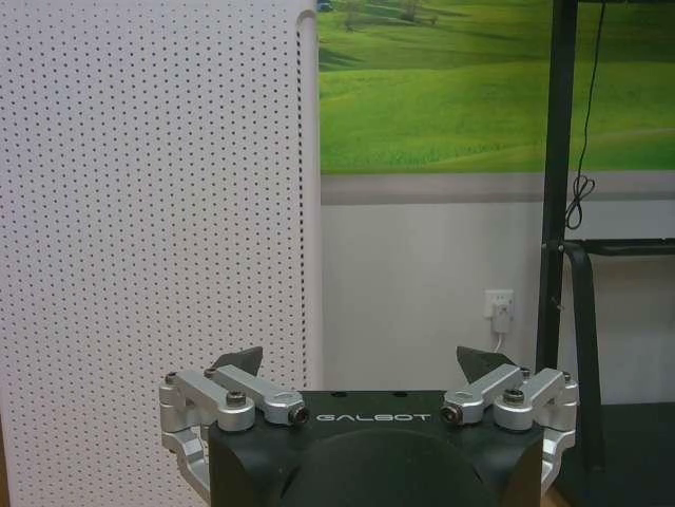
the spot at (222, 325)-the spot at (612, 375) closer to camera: the spot at (222, 325)
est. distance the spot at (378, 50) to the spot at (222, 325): 872 millimetres
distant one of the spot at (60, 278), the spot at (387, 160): the spot at (387, 160)
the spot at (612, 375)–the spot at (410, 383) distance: 617 millimetres
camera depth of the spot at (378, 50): 1134 millimetres
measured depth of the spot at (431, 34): 1130 millimetres
